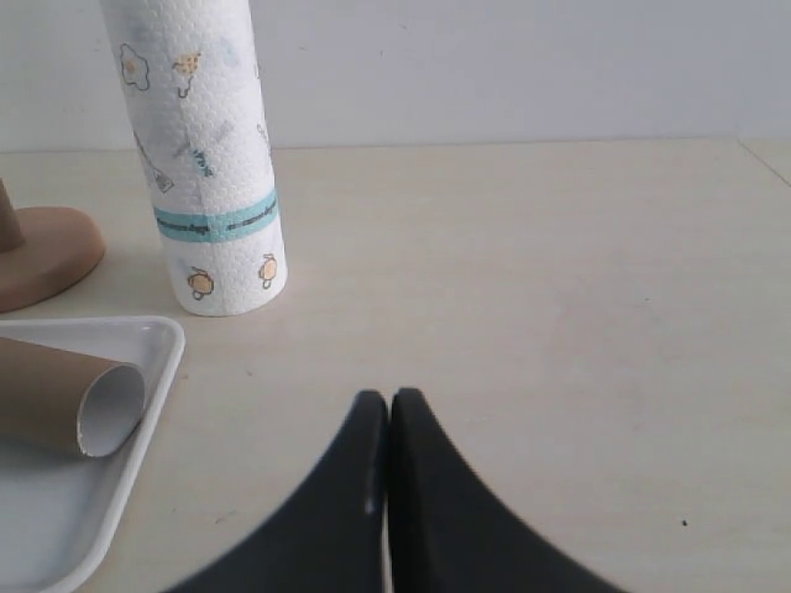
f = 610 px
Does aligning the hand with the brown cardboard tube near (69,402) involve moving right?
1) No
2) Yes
1
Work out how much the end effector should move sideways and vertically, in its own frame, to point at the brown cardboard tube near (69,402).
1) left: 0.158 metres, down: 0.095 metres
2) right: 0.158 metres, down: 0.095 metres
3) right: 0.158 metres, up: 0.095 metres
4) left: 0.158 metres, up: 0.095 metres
1
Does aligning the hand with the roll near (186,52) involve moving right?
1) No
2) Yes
1
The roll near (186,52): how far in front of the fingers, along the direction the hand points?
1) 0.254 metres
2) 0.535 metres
1
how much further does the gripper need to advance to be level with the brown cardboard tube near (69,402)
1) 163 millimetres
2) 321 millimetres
1
